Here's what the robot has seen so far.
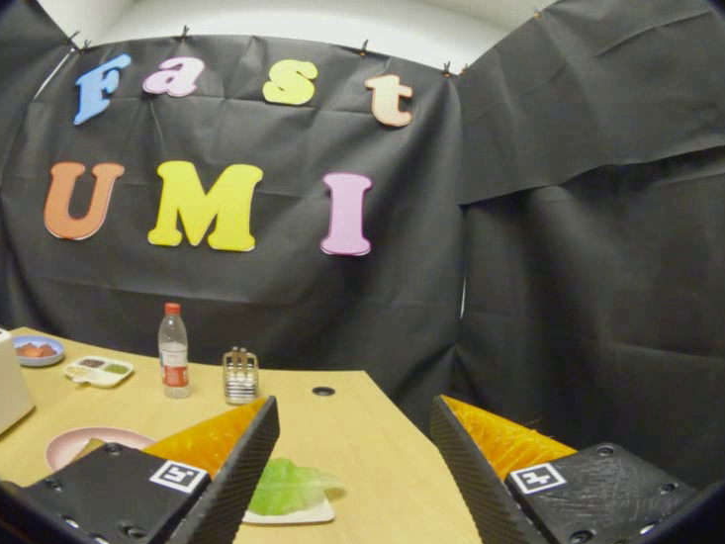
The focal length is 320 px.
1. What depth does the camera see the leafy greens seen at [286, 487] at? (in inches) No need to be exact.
about 11 inches
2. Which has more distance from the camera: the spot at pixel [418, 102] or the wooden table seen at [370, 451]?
the spot at pixel [418, 102]
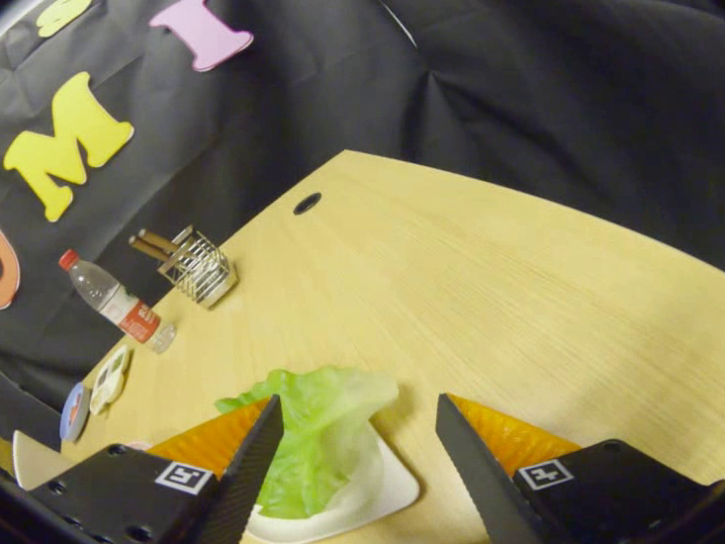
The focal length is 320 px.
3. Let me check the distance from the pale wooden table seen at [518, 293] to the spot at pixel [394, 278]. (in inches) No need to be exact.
about 4 inches
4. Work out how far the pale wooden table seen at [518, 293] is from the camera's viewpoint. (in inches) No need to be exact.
about 7 inches
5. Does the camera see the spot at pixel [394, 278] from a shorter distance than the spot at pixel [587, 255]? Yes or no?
no
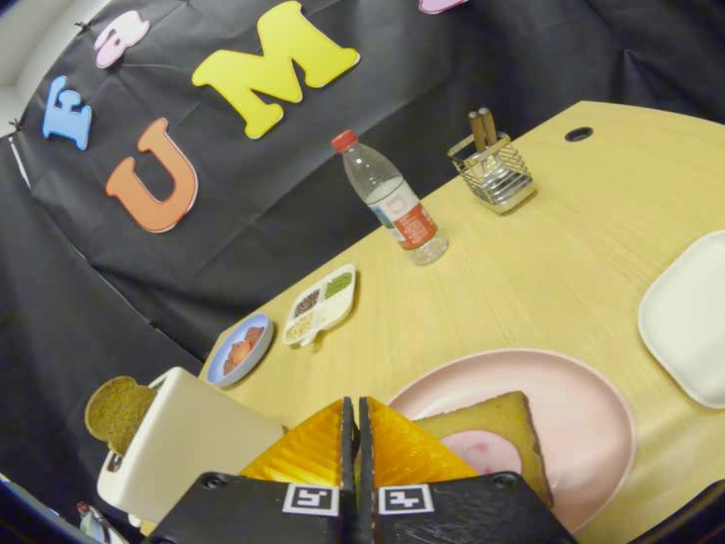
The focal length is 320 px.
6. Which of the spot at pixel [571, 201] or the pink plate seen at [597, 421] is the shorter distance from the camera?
the pink plate seen at [597, 421]
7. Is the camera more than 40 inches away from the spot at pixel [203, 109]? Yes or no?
no
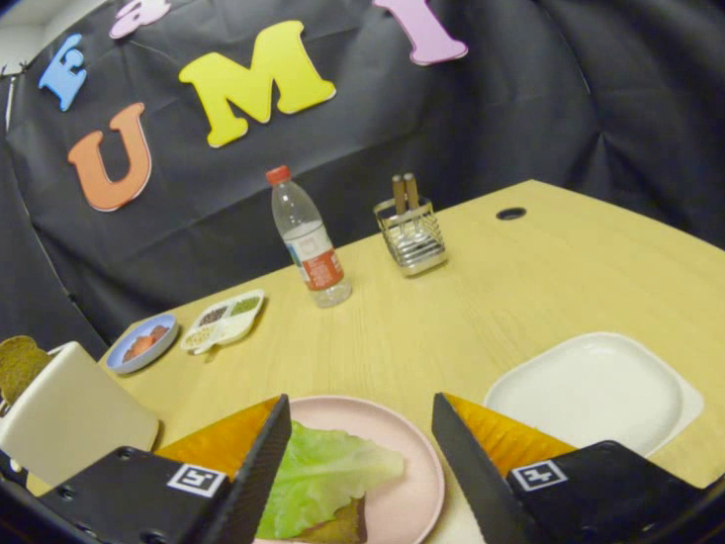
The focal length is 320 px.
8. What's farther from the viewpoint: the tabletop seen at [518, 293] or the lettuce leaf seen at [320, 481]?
the tabletop
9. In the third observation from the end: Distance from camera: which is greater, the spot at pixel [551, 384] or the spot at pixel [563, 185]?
the spot at pixel [563, 185]
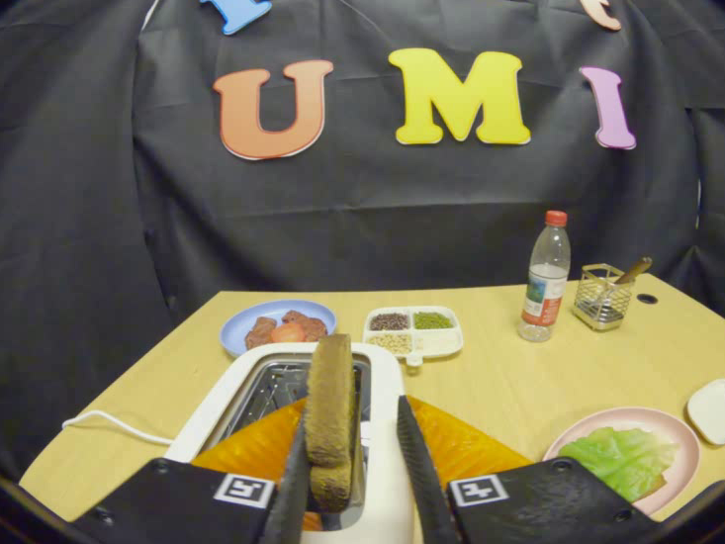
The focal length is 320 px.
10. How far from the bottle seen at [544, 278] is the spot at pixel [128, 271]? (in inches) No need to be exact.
about 36 inches
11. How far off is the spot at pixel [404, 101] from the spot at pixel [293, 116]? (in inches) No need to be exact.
about 11 inches
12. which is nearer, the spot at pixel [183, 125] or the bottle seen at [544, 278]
the bottle seen at [544, 278]
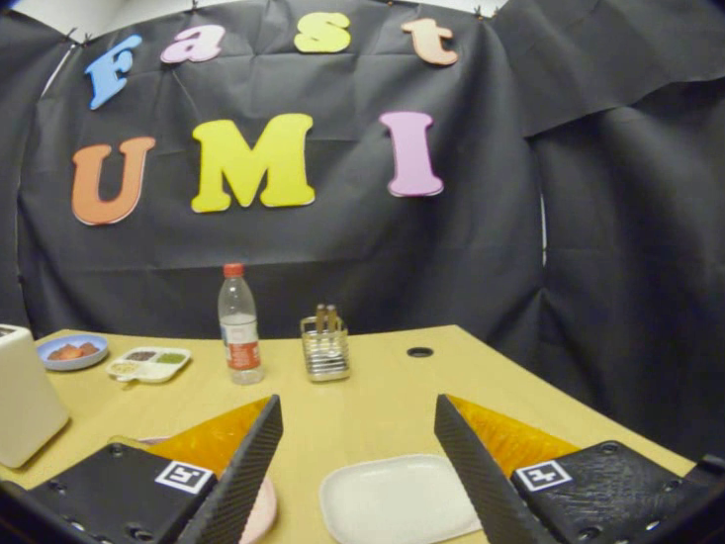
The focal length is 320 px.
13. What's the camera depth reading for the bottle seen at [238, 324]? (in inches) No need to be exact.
about 19 inches
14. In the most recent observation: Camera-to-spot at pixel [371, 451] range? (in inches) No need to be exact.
about 12 inches
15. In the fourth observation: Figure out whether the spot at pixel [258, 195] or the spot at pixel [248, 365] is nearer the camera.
the spot at pixel [248, 365]
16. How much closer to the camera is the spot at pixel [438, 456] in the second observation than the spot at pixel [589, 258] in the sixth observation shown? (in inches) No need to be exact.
23 inches
